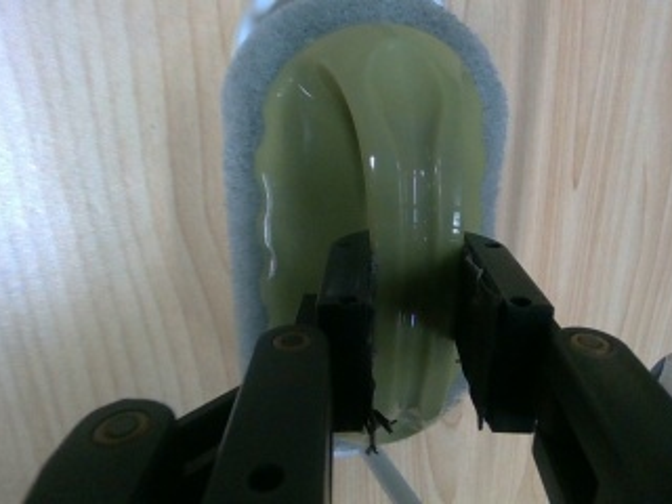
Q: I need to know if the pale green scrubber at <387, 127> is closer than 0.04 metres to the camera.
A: no
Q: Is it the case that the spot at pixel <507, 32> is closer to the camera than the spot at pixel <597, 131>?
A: yes
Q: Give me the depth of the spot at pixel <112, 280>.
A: 0.15 metres
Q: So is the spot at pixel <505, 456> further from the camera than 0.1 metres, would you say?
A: yes
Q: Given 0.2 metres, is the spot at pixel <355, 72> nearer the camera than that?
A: yes
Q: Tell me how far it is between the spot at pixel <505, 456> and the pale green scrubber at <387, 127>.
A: 0.22 metres
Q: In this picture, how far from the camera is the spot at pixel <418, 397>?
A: 0.11 metres
